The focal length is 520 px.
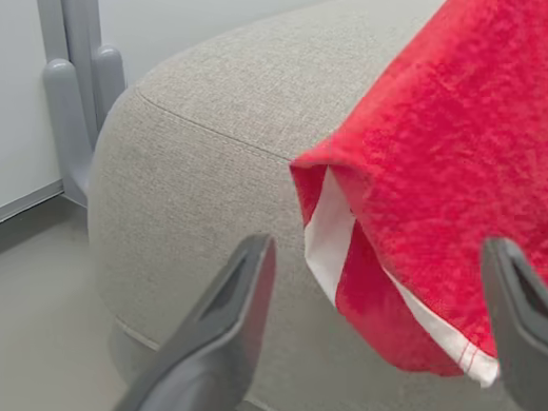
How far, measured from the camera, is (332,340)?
34.6cm

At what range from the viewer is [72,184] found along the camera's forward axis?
2.357 feet

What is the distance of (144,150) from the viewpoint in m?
0.398

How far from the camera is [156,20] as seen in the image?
0.755m

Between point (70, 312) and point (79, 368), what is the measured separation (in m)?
0.084

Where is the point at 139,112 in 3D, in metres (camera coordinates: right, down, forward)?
(-0.098, -0.070, 0.409)

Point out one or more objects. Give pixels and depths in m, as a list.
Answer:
- garment (530, 123): 0.189 m
- sofa (214, 92): 0.397 m

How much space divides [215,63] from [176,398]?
38.1 centimetres

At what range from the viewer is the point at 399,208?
209 millimetres

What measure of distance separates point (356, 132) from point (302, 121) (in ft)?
0.512

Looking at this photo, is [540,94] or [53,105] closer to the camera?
[540,94]

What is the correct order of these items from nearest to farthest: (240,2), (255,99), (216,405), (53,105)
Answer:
(216,405) < (255,99) < (53,105) < (240,2)

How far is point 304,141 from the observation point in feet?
1.168

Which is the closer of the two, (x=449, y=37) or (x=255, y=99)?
(x=449, y=37)

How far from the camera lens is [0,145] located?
2.109 feet

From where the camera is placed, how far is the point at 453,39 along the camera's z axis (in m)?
0.195

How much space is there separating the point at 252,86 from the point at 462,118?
0.225m

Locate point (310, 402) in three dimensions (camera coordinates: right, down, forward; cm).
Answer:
(2.9, 15.1, 38.8)
